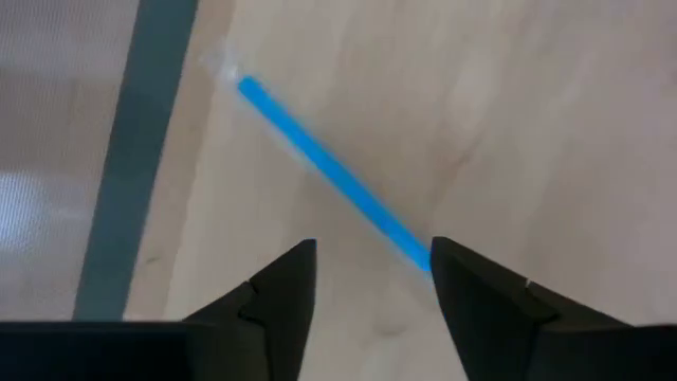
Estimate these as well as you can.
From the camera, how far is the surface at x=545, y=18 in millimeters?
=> 129 millimeters
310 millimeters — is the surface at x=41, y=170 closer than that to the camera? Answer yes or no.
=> yes
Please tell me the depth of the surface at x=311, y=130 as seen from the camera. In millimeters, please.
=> 142 millimeters
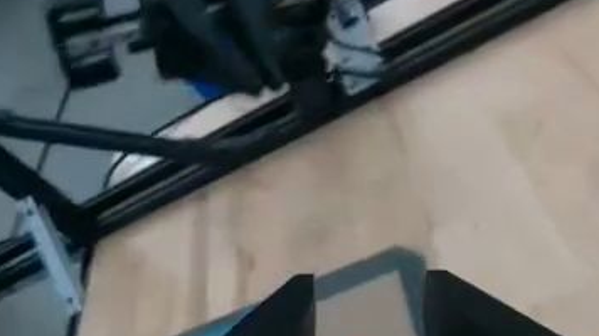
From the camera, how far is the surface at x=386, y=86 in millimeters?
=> 624 millimeters
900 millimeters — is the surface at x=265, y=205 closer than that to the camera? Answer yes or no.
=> yes
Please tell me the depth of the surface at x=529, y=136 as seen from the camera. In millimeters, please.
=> 481 millimeters
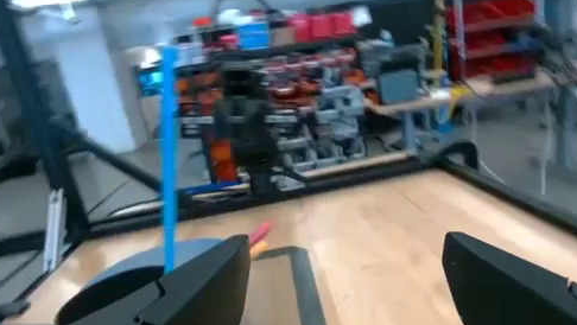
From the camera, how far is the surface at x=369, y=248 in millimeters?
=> 508 millimeters
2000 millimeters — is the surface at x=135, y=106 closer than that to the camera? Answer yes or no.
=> no
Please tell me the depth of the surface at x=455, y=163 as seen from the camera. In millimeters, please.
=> 744 millimeters
